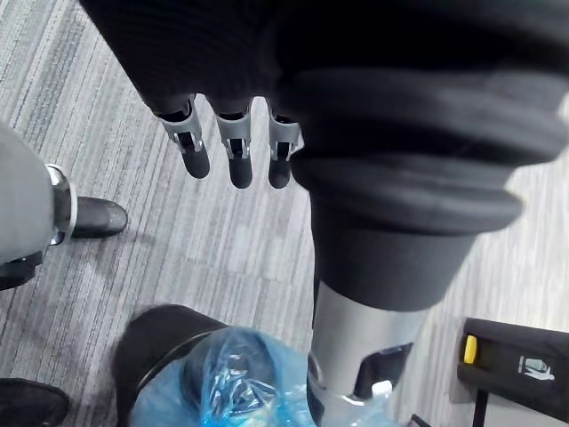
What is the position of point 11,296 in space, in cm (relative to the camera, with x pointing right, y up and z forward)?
(-42.1, -11.2, 39.4)

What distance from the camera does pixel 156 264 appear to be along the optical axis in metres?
0.50

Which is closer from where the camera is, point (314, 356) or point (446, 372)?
point (314, 356)

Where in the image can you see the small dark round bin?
(153, 340)

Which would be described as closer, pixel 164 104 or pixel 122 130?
pixel 164 104

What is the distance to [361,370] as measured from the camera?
79 millimetres

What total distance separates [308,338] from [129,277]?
449 millimetres

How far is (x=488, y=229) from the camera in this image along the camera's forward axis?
0.199ft

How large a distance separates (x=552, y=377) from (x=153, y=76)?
1516 millimetres

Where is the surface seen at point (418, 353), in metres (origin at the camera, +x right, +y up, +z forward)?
(0.477, -0.498, 1.016)

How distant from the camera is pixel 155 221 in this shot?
49.6cm

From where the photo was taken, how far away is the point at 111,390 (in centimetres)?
46.1

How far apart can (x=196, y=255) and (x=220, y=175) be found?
0.17 meters

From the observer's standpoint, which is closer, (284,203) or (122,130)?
(122,130)

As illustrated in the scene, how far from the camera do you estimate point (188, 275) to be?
1.734 feet

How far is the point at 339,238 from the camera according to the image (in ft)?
0.21

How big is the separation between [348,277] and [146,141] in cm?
53.0

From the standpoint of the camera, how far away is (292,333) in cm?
67.2
